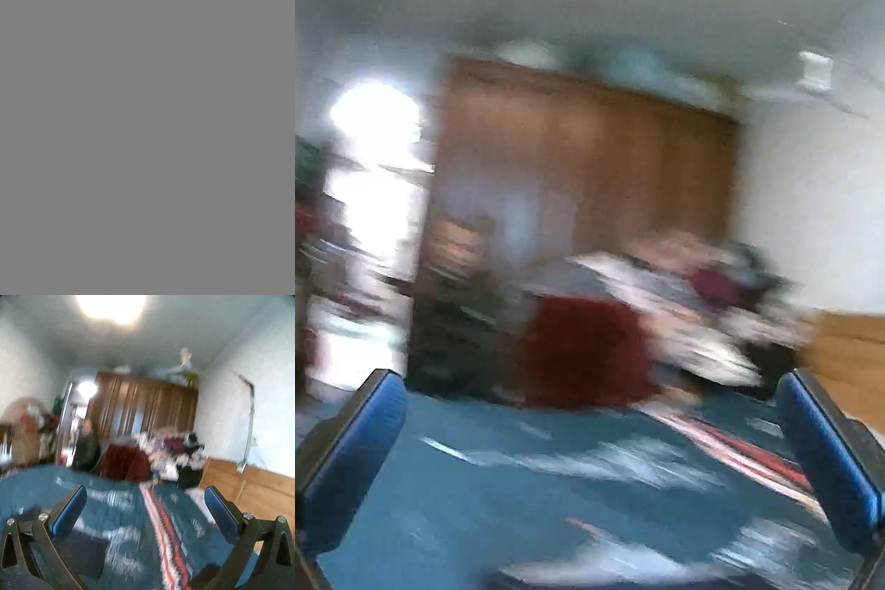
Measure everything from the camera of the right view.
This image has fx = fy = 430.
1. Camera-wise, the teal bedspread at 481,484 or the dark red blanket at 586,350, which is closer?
The teal bedspread.
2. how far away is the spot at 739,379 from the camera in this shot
1.71 m.
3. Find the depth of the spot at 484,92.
2.14 m.
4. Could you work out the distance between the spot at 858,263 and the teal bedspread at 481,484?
1.65 m.
